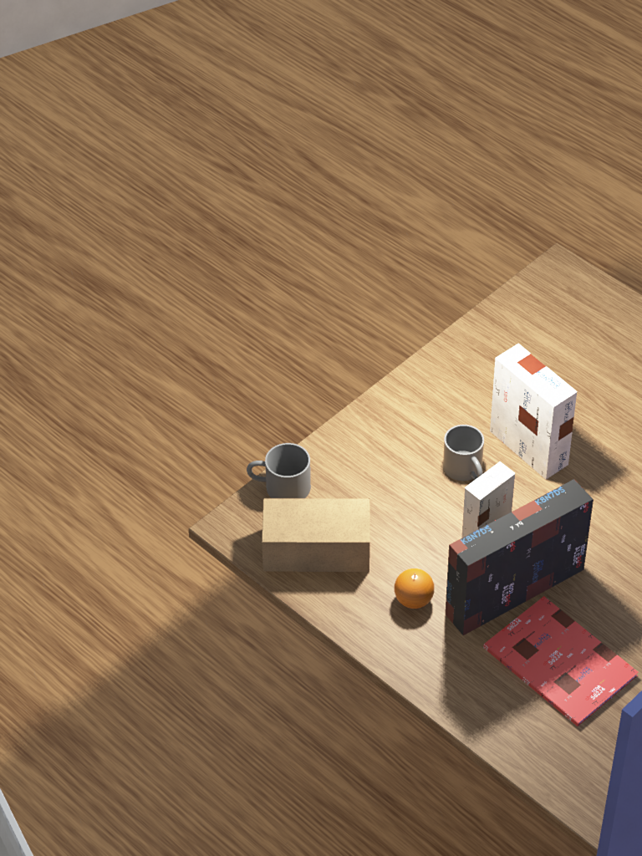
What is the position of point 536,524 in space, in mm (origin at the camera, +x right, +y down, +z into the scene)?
(378, 169, 3649)

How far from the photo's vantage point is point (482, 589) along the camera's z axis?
3.67 m

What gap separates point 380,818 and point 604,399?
0.98 metres

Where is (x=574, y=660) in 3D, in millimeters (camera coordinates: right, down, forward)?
(451, 413, 3693)

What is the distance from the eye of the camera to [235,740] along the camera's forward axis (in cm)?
442.3

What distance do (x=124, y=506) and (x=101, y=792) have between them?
768mm

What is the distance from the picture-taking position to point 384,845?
4.25 meters

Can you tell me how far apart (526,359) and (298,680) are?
3.324 ft

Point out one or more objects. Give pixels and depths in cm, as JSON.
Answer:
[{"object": "mug", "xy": [463, 452], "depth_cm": 402.7}]

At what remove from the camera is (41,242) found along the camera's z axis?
5.44 m

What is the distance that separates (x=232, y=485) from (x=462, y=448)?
39.15 inches

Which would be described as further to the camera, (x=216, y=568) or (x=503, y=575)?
(x=216, y=568)

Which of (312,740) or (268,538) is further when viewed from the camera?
(312,740)

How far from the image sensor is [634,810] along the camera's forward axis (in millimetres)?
3393

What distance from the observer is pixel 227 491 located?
4.88 m

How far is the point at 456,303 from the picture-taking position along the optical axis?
17.315 feet

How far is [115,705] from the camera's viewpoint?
4.48m
